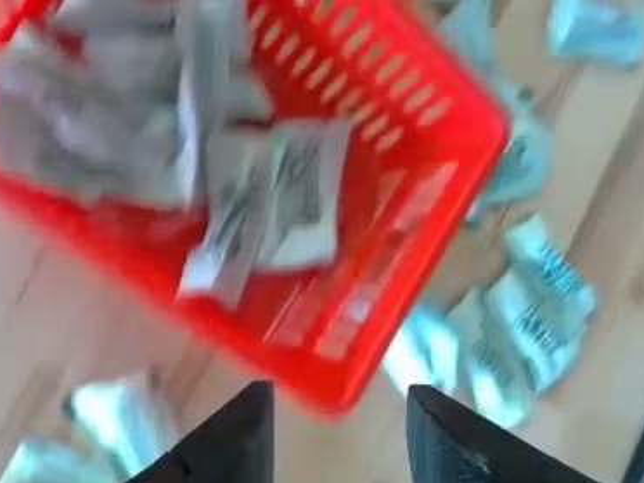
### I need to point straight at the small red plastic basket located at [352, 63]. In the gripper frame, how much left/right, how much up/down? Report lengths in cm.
It's 0.8 cm right and 7.1 cm up.

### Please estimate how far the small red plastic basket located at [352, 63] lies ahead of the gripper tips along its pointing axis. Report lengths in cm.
Looks like 10.9 cm.

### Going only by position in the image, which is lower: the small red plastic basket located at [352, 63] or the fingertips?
The fingertips are lower in the image.

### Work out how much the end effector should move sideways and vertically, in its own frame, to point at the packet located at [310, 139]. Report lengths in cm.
The gripper should go 0.5 cm left and 4.6 cm up.

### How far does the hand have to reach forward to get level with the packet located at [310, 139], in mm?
The packet located at [310, 139] is 126 mm ahead.

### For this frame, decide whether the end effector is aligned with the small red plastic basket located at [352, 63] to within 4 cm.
No.

